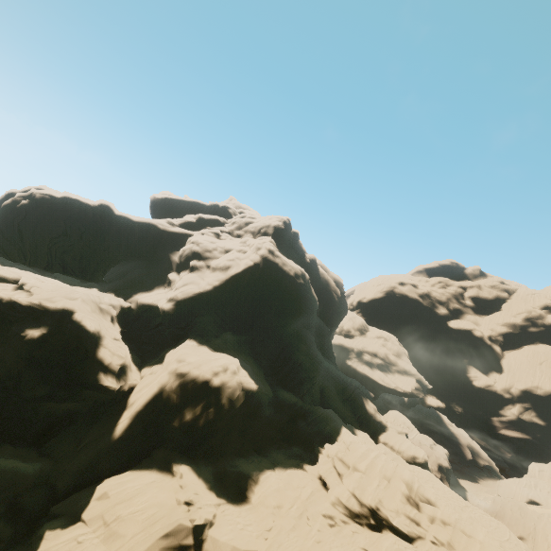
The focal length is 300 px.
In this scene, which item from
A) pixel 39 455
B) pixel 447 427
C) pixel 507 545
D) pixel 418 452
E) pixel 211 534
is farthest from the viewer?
pixel 447 427

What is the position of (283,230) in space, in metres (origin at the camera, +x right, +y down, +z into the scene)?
(1.36, -8.21, 55.75)

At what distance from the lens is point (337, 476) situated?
78.5 ft

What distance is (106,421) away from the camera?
79.1 feet

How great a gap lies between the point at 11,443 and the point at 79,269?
84.7ft

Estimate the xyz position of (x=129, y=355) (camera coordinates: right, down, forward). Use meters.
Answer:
(-13.47, 7.44, 27.53)

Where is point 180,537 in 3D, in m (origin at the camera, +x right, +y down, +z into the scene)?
(-5.51, 15.13, 17.10)

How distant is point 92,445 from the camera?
2196 centimetres

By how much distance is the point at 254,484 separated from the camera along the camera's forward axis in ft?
74.5

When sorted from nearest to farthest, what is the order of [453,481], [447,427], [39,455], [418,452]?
[39,455] → [418,452] → [453,481] → [447,427]

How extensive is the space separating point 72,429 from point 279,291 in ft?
88.3

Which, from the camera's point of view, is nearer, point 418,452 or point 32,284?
point 32,284

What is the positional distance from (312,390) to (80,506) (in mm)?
27508

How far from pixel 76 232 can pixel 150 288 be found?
16134mm

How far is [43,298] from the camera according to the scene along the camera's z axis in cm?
2476

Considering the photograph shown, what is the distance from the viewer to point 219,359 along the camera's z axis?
1136 inches

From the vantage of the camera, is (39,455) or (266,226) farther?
(266,226)

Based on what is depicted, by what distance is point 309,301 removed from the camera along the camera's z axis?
149 ft

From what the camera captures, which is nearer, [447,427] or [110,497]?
[110,497]

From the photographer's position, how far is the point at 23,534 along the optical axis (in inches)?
690

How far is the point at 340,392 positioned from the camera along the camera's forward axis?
1879 inches

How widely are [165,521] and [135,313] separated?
841 inches

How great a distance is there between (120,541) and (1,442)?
1300 centimetres
